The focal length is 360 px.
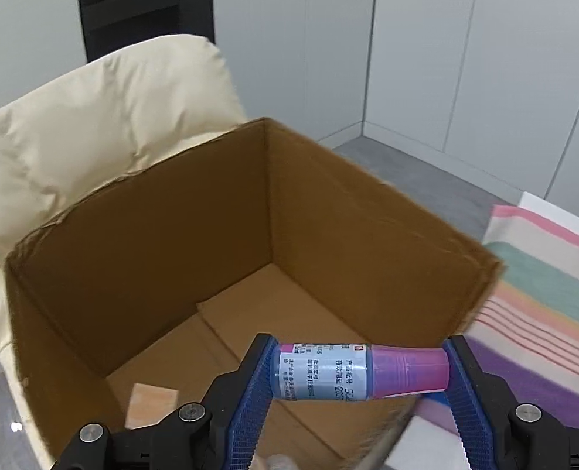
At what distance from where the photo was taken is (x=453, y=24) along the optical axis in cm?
105.5

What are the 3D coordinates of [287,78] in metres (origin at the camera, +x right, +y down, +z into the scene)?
(-0.024, -0.552, 1.193)

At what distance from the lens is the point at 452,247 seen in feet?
0.823

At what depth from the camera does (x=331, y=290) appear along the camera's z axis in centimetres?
42.4

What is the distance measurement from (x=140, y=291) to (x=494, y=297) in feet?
1.366

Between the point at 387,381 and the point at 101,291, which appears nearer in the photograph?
the point at 387,381

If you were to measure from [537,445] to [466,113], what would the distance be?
1.419 metres

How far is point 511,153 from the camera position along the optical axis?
1146 millimetres

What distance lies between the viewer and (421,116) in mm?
1384

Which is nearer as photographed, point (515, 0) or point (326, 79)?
point (515, 0)

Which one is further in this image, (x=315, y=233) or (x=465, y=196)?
(x=465, y=196)

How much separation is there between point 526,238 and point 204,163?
18.45 inches

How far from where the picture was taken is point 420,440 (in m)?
0.281

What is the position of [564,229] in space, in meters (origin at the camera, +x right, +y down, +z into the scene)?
(0.460, -0.016, 0.478)

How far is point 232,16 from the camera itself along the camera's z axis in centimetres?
91.3

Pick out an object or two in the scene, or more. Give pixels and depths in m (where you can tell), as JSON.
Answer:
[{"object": "cream padded chair", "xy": [55, 137]}, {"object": "small bottle", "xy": [354, 373], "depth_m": 0.100}, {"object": "tan block", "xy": [149, 404], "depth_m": 0.313}, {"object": "open cardboard box", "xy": [143, 260], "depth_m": 0.347}]

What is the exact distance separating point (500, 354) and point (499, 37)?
113.9 cm

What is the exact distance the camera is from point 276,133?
0.359 metres
